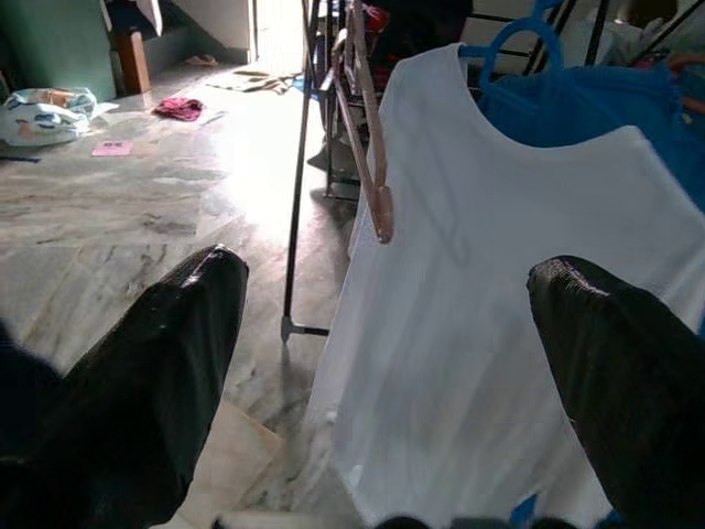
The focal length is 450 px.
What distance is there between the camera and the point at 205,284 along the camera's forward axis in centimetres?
7.9

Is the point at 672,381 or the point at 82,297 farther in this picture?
the point at 82,297

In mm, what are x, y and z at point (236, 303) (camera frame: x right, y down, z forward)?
(-25, 9, 95)

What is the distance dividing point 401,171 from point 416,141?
0.033 metres

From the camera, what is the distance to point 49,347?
922mm

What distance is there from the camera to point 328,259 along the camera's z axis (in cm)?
124.1

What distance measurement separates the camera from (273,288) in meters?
1.128

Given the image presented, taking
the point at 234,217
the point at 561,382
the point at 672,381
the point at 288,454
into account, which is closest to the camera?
the point at 672,381

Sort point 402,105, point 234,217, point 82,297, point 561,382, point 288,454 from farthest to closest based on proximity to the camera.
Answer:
point 234,217 → point 82,297 → point 288,454 → point 402,105 → point 561,382

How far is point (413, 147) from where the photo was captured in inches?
16.64

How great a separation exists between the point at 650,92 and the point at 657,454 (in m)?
0.415

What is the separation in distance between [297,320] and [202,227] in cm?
45.1

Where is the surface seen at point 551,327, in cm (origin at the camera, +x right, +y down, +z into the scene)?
(4.1, 1.4, 9.3)

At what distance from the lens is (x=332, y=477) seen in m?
0.792

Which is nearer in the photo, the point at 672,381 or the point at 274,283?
the point at 672,381

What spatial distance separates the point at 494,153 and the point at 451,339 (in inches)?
6.89

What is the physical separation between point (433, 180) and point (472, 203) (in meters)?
0.046

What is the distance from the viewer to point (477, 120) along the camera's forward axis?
37.1cm

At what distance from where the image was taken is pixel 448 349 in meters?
0.430

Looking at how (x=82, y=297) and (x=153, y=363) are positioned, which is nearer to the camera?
(x=153, y=363)

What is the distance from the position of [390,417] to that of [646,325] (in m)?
0.485

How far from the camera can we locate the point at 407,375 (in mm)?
483

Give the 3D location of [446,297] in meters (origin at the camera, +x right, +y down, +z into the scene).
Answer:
(0.088, 0.035, 0.420)
